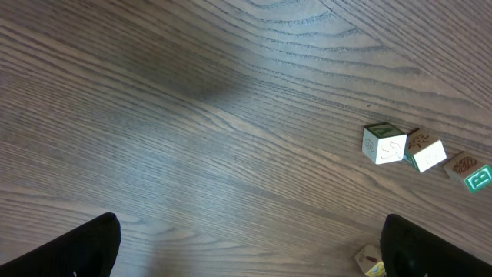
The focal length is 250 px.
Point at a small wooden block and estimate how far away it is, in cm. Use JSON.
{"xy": [424, 148], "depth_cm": 25.7}
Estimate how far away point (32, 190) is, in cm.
25.9
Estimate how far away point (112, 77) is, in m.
0.22
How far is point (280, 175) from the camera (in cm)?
28.7
